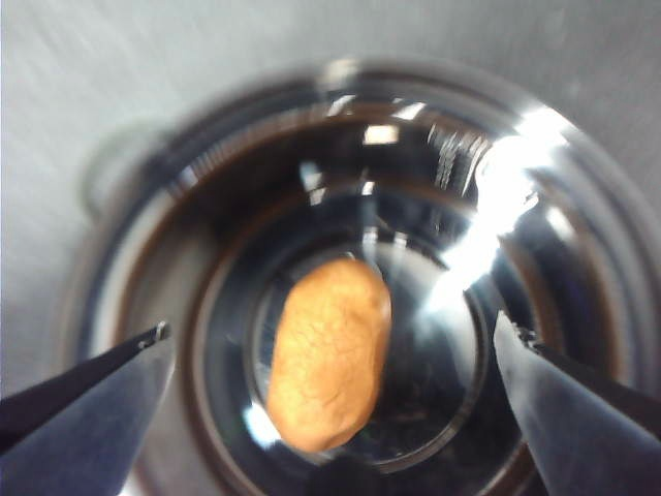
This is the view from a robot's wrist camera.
Query: To avoid a collision with the steamer, should the gripper sidestep left or right?
Result: left
Query: relative to the potato, is the steamer left or right in the picture?
Result: right
Query: Which vertical direction in the image leads the gripper away from the steamer?
Result: up
